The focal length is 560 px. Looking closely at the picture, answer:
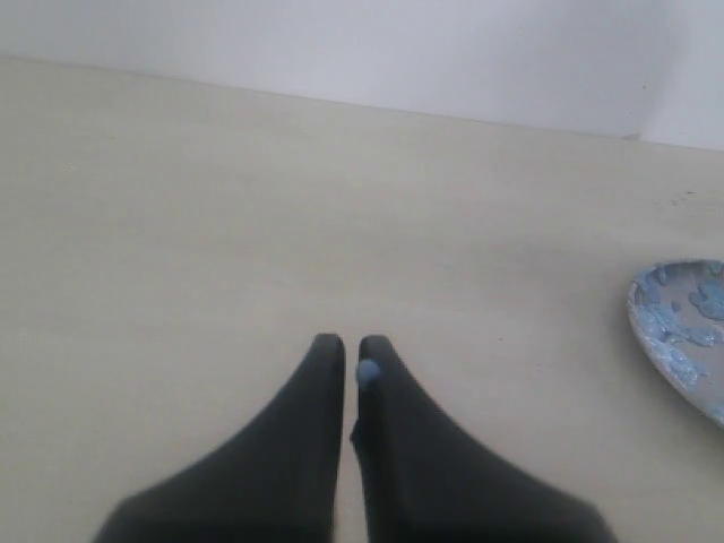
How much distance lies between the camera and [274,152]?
21.40 inches

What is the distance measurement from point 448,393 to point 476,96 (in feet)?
1.378

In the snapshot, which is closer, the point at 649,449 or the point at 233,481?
the point at 233,481

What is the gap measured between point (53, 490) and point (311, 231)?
0.804 ft

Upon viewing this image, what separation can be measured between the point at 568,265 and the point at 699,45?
1.159 ft

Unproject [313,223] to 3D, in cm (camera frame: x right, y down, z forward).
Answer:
(-3.8, -1.9, 45.2)

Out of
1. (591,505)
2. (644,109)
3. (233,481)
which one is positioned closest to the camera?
(233,481)

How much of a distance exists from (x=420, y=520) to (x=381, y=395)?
0.037 metres

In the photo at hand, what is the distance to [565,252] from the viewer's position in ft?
1.504

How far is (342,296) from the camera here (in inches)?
15.14

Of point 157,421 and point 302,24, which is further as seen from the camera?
point 302,24

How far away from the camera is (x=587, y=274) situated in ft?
1.439

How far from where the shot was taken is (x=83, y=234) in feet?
1.333

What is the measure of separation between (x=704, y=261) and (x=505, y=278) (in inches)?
5.70

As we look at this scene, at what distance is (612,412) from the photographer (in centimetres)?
33.0

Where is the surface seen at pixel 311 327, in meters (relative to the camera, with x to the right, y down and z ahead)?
(-0.031, 0.052, 0.358)

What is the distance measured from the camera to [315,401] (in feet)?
0.284

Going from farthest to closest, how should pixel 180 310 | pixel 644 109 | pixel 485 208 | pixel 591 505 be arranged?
pixel 644 109 > pixel 485 208 > pixel 180 310 > pixel 591 505

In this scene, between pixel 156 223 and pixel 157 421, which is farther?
pixel 156 223

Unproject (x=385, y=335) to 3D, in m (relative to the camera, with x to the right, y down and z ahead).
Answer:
(0.016, 0.058, 0.359)

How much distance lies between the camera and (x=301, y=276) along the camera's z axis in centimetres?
39.7

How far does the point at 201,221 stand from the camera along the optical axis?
437mm

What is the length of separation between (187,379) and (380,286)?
0.147m
